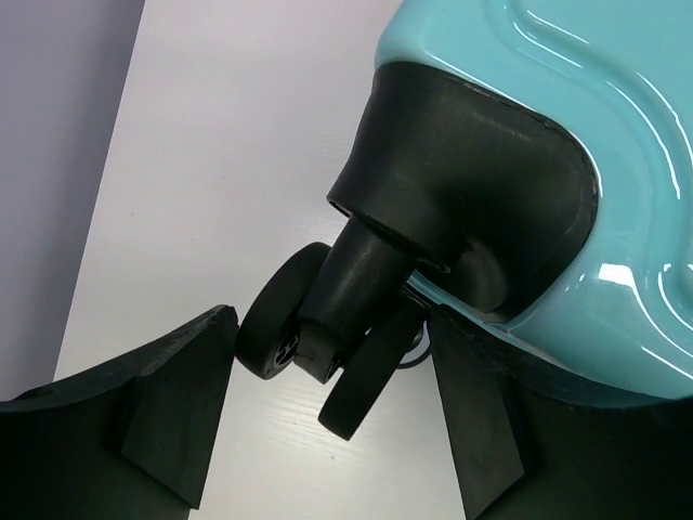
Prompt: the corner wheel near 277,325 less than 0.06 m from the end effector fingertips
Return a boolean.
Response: true

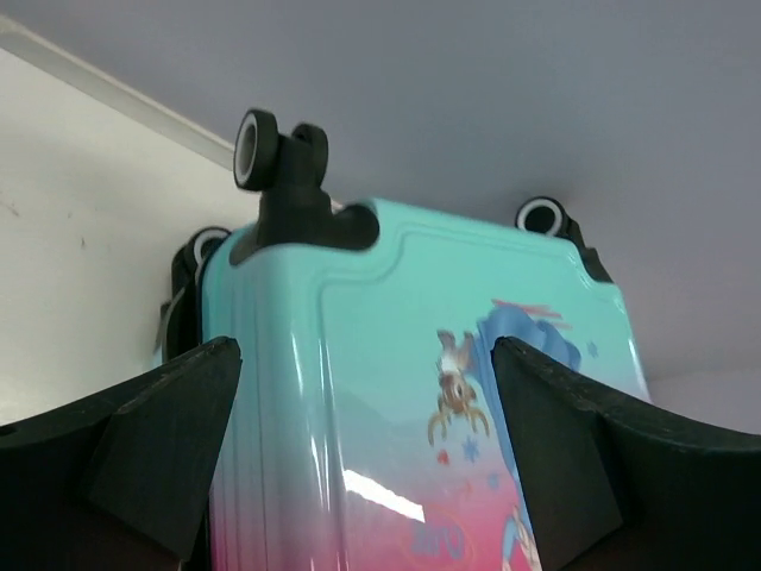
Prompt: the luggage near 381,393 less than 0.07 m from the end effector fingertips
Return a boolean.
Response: false

